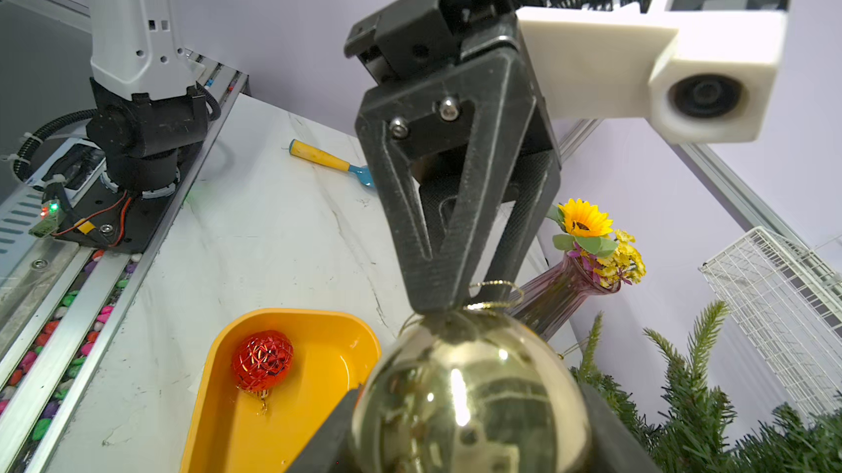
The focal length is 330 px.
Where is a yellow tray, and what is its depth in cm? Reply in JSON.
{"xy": [241, 448], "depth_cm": 31.9}
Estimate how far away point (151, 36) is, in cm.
30.6
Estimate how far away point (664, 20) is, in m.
0.100
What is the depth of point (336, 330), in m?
0.400
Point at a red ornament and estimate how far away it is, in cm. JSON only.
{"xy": [261, 363], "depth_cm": 33.2}
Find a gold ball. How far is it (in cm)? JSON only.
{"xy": [469, 434], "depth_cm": 5.6}
